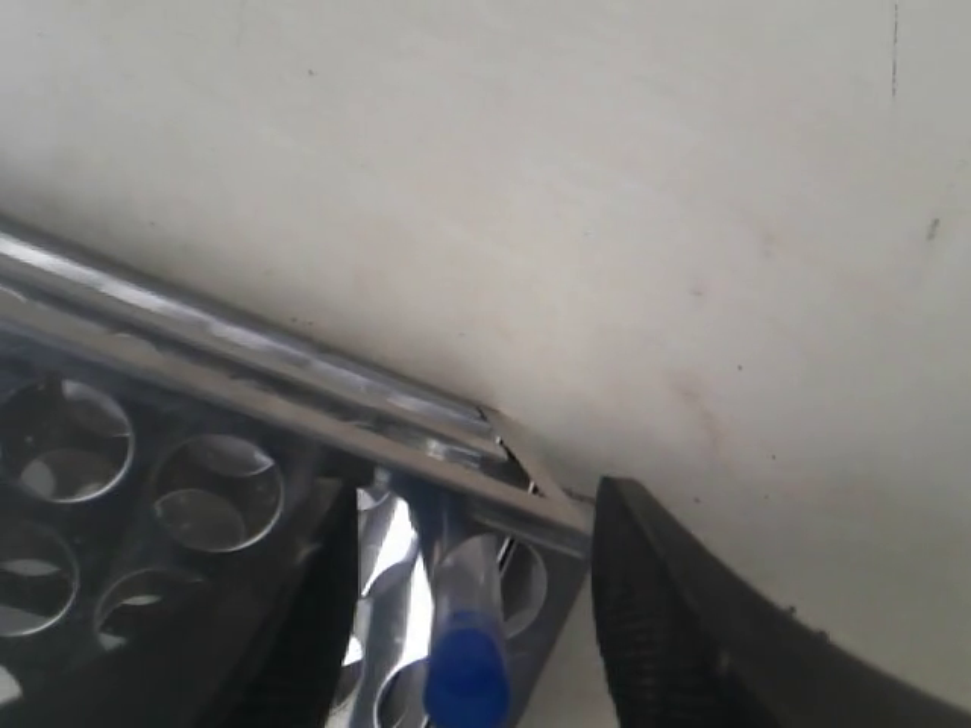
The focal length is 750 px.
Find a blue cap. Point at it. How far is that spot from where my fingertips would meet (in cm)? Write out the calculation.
Where the fingertips would meet: at (480, 532), depth ≈ 12.0 cm
Blue cap: at (466, 686), depth ≈ 10.4 cm
Ahead = object depth - fingertip depth = 10.4 - 12.0 = -1.6 cm
Right of the fingertips ≈ -0.2 cm
Down from the fingertips ≈ 1.7 cm
Total distance = sqrt(ahead^2 + right^2 + down^2) = sqrt((-1.6)^2 + (-0.2)^2 + 1.7^2) = 2.3 cm
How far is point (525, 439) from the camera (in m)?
0.233
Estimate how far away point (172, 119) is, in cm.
19.9
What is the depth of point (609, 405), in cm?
23.6
